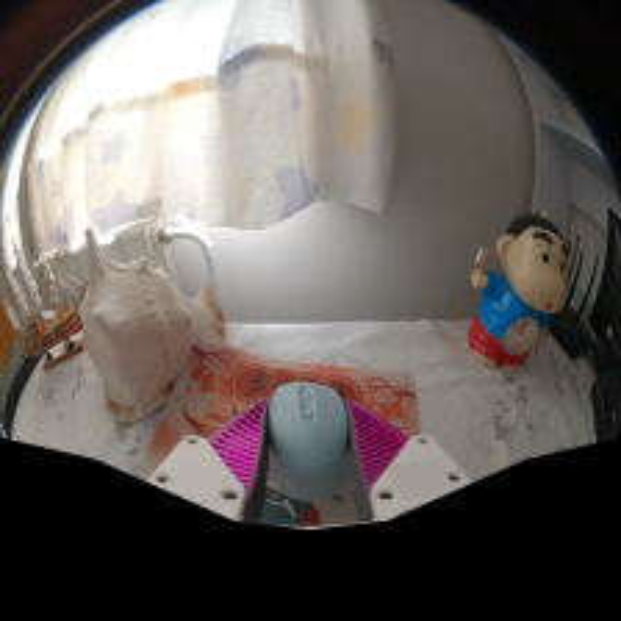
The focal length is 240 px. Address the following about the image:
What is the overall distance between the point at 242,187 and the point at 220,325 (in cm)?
20.3

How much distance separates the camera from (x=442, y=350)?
0.295 meters

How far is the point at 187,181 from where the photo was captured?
0.346 metres

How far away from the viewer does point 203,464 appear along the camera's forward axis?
2.92 inches

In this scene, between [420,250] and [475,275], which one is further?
[420,250]

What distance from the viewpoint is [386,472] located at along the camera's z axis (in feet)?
0.242

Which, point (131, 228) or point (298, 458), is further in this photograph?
point (131, 228)

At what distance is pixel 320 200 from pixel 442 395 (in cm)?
41.4

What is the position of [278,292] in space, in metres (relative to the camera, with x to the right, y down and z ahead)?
(-0.080, -0.042, 0.596)

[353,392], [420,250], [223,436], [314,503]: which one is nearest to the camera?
[223,436]

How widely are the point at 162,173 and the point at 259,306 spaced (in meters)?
0.405

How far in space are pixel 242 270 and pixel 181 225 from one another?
0.183m

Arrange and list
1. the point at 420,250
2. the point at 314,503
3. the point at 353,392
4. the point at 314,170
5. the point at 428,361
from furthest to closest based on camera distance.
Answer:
the point at 420,250, the point at 314,170, the point at 428,361, the point at 353,392, the point at 314,503

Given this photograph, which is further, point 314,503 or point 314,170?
point 314,170

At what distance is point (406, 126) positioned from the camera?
35.5 centimetres

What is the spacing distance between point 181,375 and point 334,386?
0.170m

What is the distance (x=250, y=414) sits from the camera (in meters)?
0.128

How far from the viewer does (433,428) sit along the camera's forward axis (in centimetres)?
20.7

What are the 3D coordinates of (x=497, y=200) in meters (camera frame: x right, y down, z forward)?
(0.463, -0.269, 0.413)

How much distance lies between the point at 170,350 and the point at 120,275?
94 mm

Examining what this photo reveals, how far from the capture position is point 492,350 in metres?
0.262

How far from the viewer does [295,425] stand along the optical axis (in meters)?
0.118

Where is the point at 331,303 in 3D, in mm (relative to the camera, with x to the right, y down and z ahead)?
(52, -15, 612)
